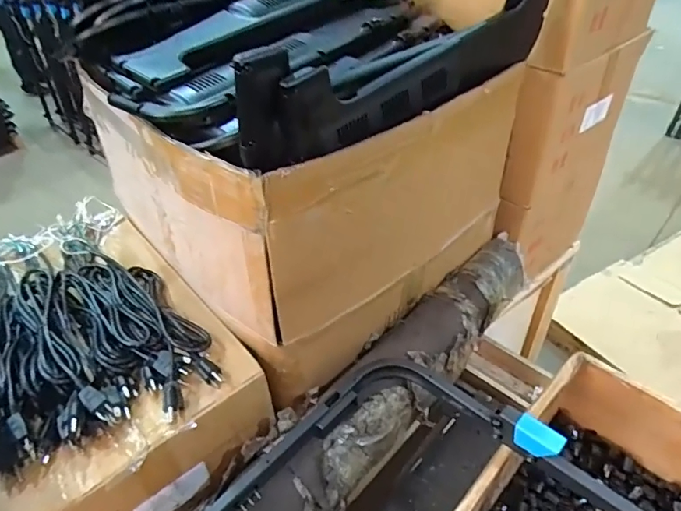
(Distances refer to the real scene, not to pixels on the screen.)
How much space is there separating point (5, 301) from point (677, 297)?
2120mm

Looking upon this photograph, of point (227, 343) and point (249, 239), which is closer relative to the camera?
point (249, 239)

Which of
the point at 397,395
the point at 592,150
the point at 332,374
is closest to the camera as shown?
the point at 397,395

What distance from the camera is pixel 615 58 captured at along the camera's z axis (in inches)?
34.12

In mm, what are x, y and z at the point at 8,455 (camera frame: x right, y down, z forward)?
(-388, 234, 566)

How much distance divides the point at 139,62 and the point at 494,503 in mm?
797

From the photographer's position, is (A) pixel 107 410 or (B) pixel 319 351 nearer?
(A) pixel 107 410

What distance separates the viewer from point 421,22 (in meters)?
0.791

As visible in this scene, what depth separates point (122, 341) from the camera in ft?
2.277

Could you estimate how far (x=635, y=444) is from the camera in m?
0.764

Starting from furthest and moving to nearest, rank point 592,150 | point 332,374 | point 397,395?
point 592,150
point 332,374
point 397,395

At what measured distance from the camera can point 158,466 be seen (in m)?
0.604

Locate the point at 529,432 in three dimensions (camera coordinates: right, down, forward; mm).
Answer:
(226, 212, 581)

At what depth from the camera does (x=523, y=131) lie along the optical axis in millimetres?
840

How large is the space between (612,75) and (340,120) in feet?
2.112

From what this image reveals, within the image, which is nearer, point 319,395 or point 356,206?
point 356,206

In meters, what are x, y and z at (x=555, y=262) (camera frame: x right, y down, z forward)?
(0.532, 0.019, 1.211)

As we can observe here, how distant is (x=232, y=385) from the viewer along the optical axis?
2.117 feet

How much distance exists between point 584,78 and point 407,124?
0.416m

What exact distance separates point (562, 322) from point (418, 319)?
3.811ft

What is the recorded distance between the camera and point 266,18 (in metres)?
0.705

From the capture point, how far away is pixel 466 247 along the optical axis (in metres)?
0.907

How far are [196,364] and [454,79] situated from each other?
0.509m
